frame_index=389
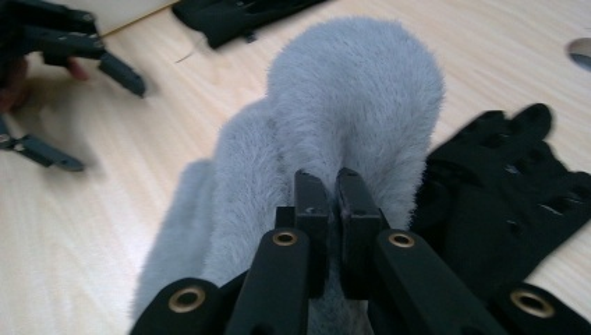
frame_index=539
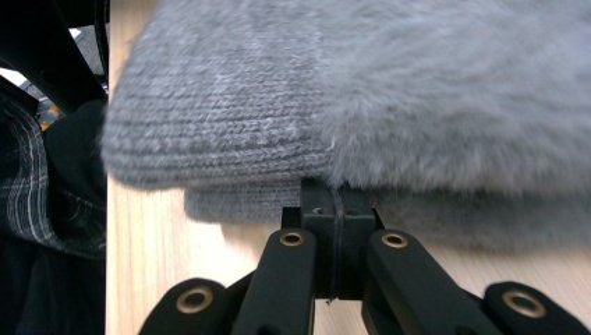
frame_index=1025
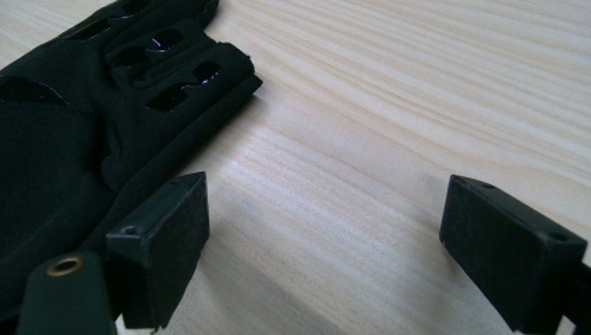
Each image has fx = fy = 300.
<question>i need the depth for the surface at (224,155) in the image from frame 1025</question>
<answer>About 12.0 cm</answer>
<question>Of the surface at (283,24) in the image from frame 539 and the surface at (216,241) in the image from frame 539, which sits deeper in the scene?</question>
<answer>The surface at (216,241) in the image from frame 539</answer>
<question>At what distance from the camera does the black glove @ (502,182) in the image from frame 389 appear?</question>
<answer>About 19.7 cm</answer>
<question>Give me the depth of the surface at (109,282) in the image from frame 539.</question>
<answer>About 14.1 cm</answer>
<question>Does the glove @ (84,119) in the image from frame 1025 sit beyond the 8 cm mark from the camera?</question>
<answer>Yes</answer>
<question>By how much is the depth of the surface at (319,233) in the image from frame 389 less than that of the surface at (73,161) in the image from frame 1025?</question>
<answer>3.0 cm</answer>
